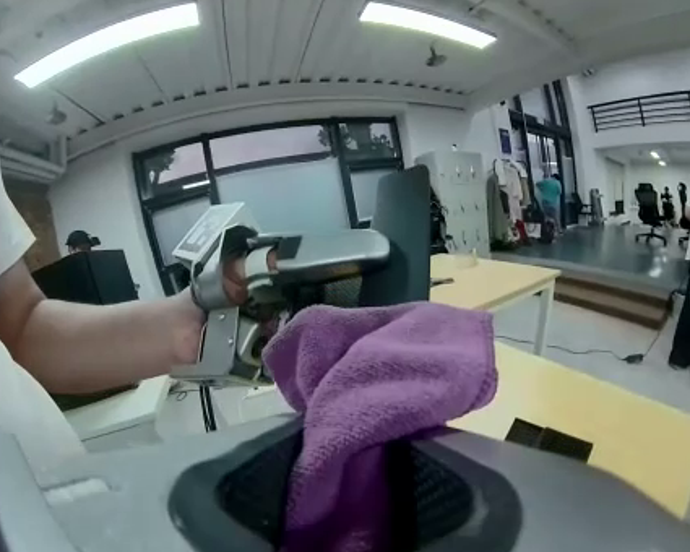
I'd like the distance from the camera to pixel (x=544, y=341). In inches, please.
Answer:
around 43.1 in
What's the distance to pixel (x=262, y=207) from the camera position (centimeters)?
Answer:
around 292.0 cm
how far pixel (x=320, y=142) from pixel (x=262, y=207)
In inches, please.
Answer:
around 44.7 in
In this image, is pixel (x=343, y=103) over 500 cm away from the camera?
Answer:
nope
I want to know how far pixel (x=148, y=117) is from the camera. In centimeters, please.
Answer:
around 203.1 cm
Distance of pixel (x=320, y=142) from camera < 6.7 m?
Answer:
yep
